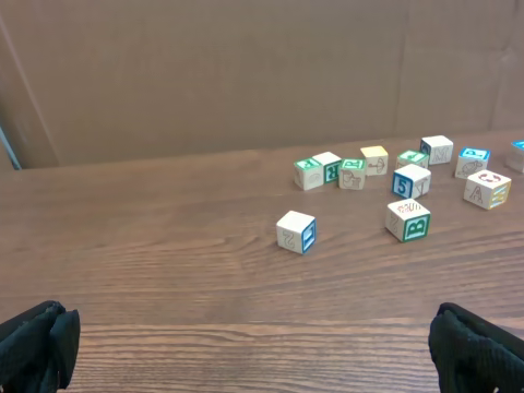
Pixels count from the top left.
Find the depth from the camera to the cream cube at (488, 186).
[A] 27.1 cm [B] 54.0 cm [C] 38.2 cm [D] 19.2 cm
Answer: C
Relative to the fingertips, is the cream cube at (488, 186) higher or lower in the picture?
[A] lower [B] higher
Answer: B
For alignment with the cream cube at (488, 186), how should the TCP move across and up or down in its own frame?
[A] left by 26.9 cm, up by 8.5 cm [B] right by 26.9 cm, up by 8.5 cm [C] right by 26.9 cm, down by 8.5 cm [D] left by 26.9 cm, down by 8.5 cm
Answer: C
